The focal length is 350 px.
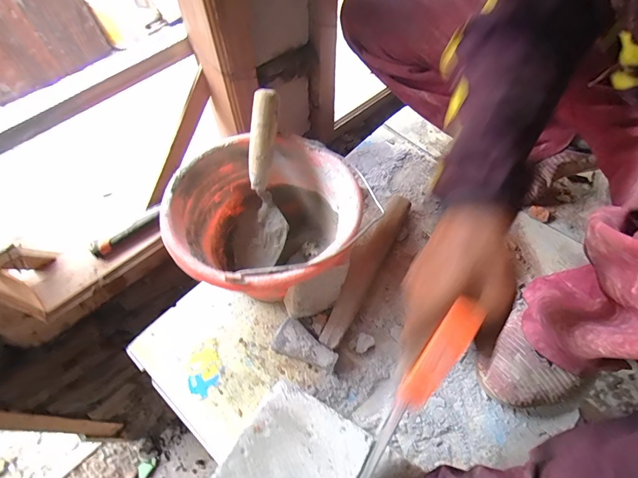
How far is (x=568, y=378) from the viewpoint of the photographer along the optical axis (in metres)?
0.444

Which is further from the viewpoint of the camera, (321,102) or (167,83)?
(321,102)

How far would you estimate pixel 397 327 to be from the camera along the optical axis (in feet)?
1.680

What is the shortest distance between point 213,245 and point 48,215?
0.323 m

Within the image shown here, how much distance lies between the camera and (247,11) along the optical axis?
46.5 centimetres

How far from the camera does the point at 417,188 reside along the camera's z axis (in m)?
0.647

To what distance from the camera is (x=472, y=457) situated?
429mm

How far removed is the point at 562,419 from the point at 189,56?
2.459 ft

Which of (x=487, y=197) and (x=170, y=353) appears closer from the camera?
(x=487, y=197)

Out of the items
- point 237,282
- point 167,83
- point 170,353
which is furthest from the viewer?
point 167,83

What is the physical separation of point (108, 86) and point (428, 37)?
1.499 ft

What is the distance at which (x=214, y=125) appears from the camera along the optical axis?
63.1 cm

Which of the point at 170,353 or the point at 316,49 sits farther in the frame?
the point at 316,49

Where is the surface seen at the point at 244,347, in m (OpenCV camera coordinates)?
(-0.108, 0.156, 0.501)

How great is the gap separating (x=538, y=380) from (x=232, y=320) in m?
0.424

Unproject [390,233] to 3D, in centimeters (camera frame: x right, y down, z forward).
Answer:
(11.9, -1.0, 57.1)

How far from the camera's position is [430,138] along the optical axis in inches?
28.08

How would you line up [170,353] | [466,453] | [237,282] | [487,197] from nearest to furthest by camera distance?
[487,197]
[237,282]
[466,453]
[170,353]

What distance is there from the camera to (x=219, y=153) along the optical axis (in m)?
0.487

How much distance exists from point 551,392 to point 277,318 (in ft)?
1.236

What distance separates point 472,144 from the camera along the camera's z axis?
0.259 metres

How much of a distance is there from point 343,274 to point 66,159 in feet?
1.573

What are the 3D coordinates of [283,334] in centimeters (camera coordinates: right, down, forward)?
(-5.2, 13.8, 50.3)
